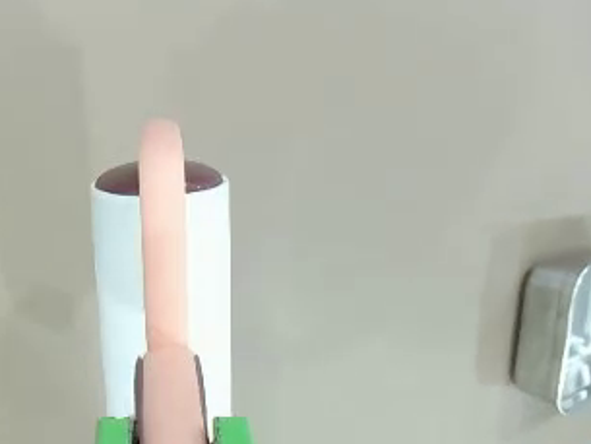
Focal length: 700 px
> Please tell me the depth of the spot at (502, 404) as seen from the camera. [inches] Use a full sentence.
The z-distance from the camera to the spot at (502, 404) is 23.1 inches.
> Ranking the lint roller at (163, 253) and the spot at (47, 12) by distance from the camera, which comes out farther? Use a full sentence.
Of the lint roller at (163, 253) and the spot at (47, 12), the one with the larger depth is the spot at (47, 12).
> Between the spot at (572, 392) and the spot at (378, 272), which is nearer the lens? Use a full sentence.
Weighing the spot at (378, 272) against the spot at (572, 392) for camera distance, the nearer is the spot at (378, 272).
